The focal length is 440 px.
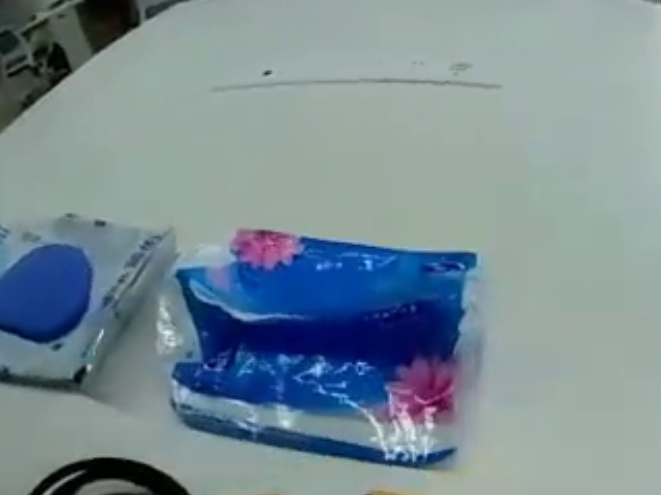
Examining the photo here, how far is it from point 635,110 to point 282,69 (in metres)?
0.353

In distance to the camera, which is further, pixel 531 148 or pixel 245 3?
pixel 245 3

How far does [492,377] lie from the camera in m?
0.171

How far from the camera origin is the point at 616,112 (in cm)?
31.0

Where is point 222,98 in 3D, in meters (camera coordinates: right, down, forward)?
(-0.106, -0.153, 0.417)

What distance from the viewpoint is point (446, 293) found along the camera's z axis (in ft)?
0.513

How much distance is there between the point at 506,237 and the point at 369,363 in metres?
0.110

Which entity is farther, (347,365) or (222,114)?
(222,114)

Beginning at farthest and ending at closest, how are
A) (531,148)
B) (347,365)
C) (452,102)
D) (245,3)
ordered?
1. (245,3)
2. (452,102)
3. (531,148)
4. (347,365)

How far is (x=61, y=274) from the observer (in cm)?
24.9

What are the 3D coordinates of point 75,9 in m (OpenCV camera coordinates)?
(-2.299, -2.316, 3.142)

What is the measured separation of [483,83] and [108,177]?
0.341 metres

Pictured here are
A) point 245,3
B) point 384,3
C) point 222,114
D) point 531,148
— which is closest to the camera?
point 531,148

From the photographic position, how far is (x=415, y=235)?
237 millimetres

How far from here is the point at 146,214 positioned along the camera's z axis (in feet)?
0.967

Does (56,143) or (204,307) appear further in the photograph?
(56,143)

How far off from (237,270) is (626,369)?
19.1cm

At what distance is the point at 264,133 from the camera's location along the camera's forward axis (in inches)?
13.60

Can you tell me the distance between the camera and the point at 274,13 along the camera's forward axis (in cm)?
65.6

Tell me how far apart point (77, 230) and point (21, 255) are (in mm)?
60

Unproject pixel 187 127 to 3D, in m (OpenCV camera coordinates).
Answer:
(-0.131, -0.115, 0.383)

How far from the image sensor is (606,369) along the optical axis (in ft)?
0.531

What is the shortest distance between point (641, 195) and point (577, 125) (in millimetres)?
88
